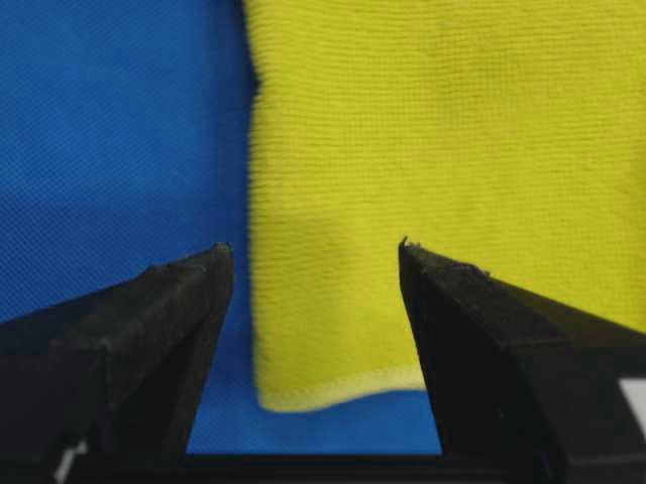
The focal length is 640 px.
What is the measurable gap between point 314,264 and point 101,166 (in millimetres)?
65

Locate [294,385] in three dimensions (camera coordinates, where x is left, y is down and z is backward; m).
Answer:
(0.005, 0.042, -0.183)

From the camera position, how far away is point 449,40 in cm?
18.9

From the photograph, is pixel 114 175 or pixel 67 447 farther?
pixel 114 175

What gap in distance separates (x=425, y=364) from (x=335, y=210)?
2.28 inches

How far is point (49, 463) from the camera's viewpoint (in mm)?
84

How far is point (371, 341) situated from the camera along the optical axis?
0.610 feet

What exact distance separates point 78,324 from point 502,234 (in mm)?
131

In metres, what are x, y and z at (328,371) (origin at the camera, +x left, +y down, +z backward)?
(-0.005, 0.038, -0.184)

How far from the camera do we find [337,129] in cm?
18.6

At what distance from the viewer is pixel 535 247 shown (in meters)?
0.193

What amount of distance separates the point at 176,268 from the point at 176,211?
4.3 cm

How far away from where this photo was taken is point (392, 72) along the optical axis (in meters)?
0.190

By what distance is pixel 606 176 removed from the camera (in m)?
0.195

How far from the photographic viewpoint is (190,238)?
178 mm

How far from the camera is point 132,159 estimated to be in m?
0.177

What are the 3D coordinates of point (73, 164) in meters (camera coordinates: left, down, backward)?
(0.065, -0.020, -0.176)

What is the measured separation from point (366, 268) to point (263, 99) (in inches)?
2.22

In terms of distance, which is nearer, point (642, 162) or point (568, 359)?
point (568, 359)

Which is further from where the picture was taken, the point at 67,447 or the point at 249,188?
the point at 249,188

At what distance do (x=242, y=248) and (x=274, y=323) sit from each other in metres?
0.023
